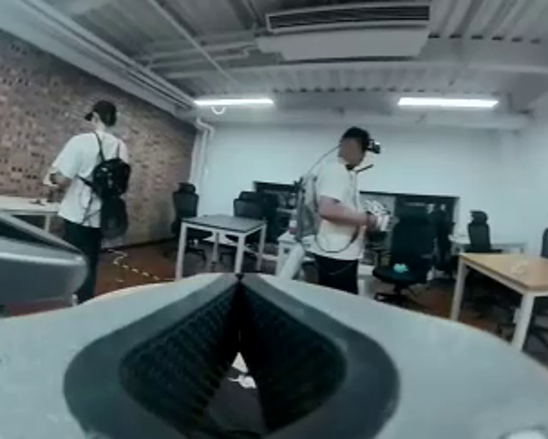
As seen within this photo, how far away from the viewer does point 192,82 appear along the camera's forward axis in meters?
4.127

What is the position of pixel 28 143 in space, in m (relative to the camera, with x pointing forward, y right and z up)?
(2.106, -2.534, 0.626)

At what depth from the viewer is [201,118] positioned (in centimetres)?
464.2

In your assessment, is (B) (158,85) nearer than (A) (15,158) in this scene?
No

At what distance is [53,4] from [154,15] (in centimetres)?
111.0

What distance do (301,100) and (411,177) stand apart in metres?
2.274

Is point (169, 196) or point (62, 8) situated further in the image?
point (169, 196)

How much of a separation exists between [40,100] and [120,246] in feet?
7.772

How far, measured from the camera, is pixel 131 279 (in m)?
2.959

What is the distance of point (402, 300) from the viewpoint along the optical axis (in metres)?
3.220

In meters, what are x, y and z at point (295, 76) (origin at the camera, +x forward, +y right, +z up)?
(3.841, 0.380, 2.177)

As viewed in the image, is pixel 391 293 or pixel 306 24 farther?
pixel 391 293

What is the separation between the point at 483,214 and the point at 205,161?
4.645 meters

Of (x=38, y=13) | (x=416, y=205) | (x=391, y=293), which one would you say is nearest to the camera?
(x=38, y=13)

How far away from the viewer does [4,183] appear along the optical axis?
1.977 meters

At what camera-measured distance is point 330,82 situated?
394.0 cm

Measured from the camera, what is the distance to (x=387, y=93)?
3986 millimetres

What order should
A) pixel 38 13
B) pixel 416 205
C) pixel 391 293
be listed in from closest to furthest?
1. pixel 38 13
2. pixel 391 293
3. pixel 416 205

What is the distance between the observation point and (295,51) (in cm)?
239.6

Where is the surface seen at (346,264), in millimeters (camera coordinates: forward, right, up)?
(1776, 454, -293)

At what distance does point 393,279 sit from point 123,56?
3.875 meters

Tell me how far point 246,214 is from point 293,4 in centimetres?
342.0

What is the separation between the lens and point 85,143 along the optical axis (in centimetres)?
134.6
